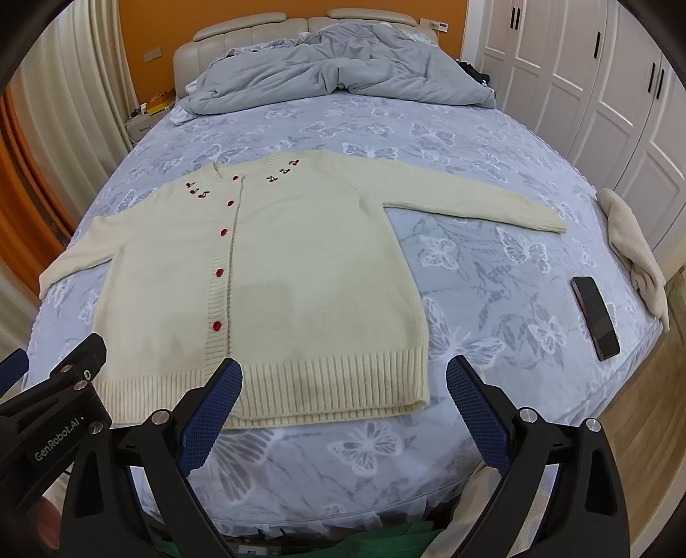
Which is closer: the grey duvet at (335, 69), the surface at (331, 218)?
the surface at (331, 218)

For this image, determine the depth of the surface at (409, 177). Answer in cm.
Its depth is about 50.5cm.

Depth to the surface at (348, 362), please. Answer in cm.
Roughly 28.8cm from the viewpoint.

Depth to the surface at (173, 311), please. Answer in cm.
Looks like 32.7cm.

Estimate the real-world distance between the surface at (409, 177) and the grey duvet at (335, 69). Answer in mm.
Somewhere around 733mm.

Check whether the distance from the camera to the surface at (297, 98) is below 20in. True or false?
False.

